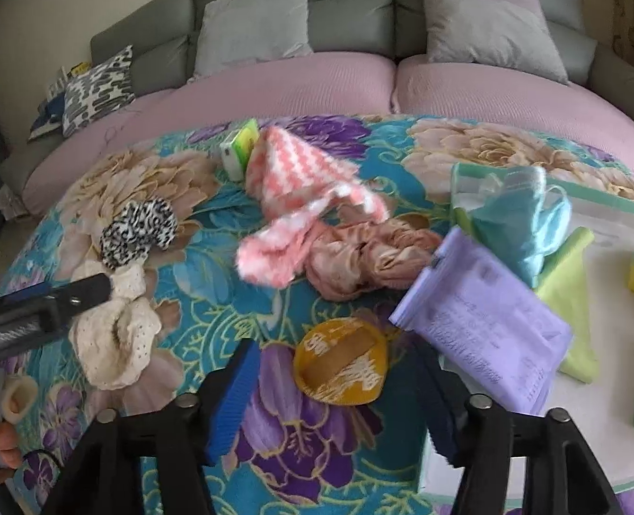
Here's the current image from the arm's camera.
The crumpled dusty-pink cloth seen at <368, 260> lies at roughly 166mm from the camera.
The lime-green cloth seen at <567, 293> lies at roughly 145mm from the camera.
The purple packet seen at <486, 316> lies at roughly 120mm from the camera.
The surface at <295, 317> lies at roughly 185mm from the camera.
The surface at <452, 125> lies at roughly 321mm from the camera.
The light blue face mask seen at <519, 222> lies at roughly 126mm from the camera.
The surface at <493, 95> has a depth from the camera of 394mm.
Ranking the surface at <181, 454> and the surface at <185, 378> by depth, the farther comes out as the surface at <185, 378>.
